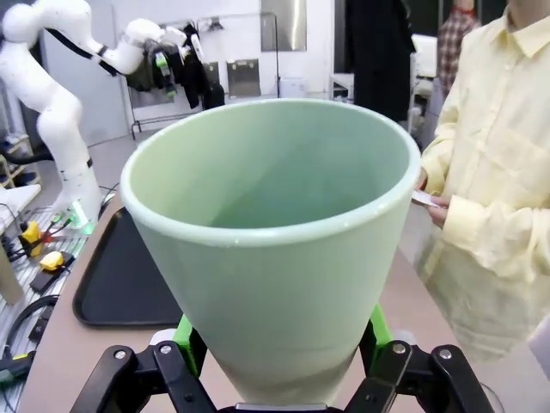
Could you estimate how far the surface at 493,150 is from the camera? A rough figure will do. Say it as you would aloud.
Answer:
Forty-four centimetres.
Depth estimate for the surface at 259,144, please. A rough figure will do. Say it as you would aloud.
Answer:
Twelve centimetres.
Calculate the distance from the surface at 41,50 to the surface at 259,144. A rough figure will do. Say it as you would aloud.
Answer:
Four hundred eighty-one centimetres.
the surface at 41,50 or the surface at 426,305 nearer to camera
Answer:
The surface at 426,305.
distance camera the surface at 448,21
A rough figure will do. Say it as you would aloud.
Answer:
One hundred seventy-three centimetres.
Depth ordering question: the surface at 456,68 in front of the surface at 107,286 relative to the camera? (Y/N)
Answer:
N.
